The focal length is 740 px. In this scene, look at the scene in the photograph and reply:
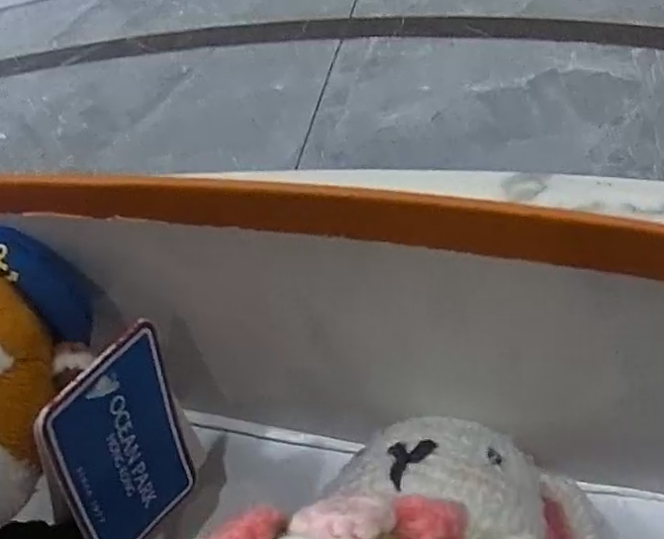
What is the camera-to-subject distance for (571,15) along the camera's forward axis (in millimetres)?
960

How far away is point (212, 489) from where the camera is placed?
21.0 cm

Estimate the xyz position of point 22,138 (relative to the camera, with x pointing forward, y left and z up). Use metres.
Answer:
(1.022, 0.454, 0.204)

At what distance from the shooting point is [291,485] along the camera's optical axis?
0.206m

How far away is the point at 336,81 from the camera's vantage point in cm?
94.3

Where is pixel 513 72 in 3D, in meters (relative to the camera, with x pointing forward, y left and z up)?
(0.901, -0.222, 0.254)

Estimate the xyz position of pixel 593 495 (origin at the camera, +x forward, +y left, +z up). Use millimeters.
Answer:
(189, -72, -61)

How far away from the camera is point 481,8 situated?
3.264 ft

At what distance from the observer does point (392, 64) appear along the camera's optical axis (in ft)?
3.109

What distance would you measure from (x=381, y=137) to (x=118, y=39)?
52.6cm

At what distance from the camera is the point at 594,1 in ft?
3.197

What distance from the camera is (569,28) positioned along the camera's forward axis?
944mm

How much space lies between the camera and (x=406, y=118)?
2.889ft
